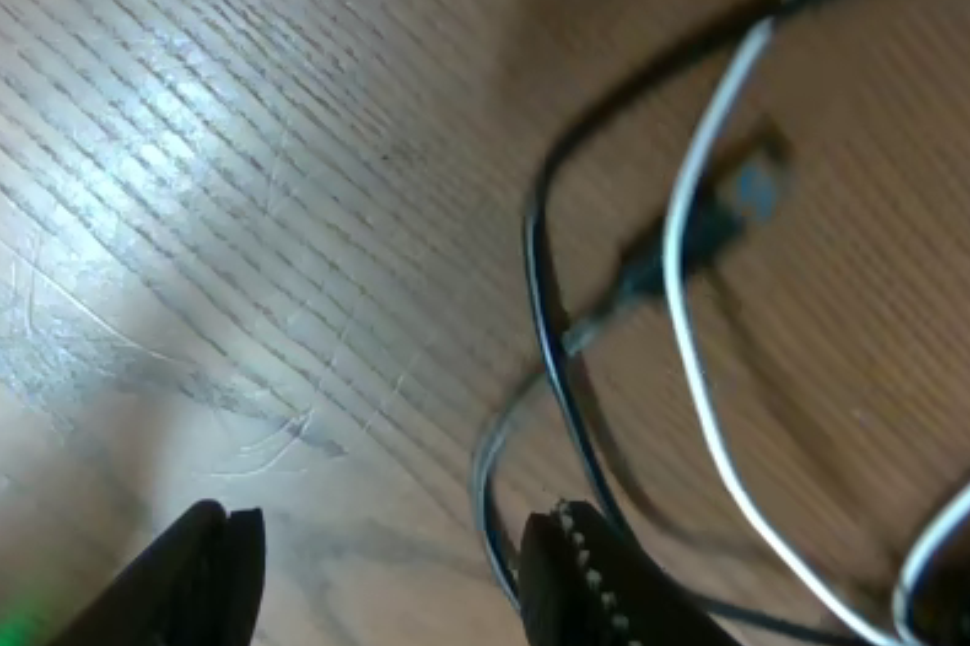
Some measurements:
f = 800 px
the small plug seen at (745, 192) up/down offset (gripper frame): up 0.009 meters
the small plug seen at (745, 192) lateral offset from jaws: right 0.079 meters
gripper approach distance the small plug seen at (745, 192): 0.096 meters
